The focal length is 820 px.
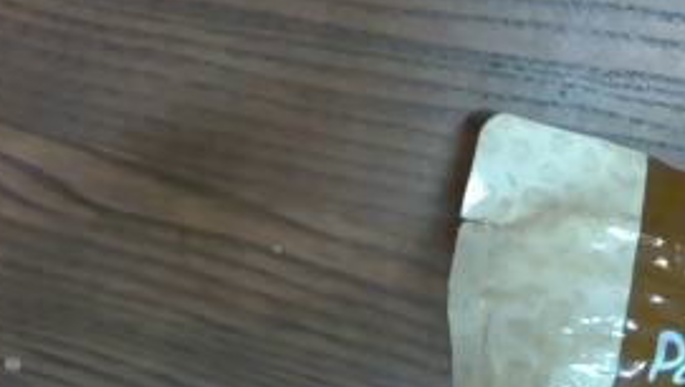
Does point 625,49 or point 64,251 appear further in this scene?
point 64,251

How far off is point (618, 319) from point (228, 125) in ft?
0.364

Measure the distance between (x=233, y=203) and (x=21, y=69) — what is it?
0.059 metres

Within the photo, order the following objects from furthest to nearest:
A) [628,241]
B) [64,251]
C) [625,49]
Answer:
[64,251] > [625,49] > [628,241]

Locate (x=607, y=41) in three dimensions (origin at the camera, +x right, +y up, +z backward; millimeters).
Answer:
(70, 41, -213)

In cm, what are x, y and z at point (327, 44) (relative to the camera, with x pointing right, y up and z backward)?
(-0.3, 3.8, -22.0)

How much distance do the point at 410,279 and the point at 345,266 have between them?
1.8cm

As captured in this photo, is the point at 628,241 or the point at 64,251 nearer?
the point at 628,241

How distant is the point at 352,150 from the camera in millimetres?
223

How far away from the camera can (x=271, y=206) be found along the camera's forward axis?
0.227 m

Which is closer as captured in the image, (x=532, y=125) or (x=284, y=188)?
(x=532, y=125)

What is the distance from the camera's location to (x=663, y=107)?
21.4 cm

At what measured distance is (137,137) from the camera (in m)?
0.228

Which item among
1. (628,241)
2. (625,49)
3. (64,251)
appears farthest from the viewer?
(64,251)

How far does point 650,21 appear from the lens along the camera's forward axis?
21.1cm

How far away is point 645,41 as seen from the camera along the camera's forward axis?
0.212 metres

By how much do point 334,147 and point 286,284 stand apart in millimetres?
39

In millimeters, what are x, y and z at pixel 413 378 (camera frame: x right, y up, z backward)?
(20, -52, -229)

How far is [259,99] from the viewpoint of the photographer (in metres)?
0.223

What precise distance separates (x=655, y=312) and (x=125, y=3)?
0.151 metres

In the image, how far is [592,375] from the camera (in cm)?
18.5

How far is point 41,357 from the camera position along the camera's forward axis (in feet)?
0.780
